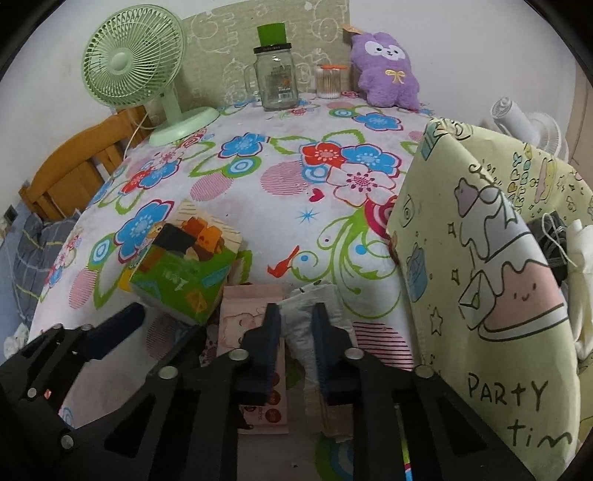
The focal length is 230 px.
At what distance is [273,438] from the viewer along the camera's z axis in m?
0.093

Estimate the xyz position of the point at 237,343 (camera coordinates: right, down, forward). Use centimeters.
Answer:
(-3.3, 5.1, 11.9)

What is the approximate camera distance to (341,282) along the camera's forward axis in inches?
5.83

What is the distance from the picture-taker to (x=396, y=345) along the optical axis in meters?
0.118

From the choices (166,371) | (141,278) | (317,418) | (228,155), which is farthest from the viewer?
(228,155)

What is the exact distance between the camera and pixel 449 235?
0.074m

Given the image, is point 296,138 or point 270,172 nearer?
point 270,172

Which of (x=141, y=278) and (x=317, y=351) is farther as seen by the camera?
(x=141, y=278)

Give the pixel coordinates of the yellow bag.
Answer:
(481, 259)

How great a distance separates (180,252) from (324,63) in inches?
21.48

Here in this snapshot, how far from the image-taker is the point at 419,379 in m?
0.061

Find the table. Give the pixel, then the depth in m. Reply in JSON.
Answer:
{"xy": [259, 207], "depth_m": 0.203}

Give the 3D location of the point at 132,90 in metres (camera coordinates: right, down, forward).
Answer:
(-0.280, -0.281, 0.239)

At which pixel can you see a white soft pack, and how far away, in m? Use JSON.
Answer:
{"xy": [300, 322], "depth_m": 0.120}

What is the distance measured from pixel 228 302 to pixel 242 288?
14 millimetres

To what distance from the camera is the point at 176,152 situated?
1.067 ft

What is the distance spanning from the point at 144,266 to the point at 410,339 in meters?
0.164

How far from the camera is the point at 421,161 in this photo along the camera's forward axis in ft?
0.294

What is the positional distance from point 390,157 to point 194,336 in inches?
10.37

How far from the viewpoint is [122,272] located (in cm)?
17.6
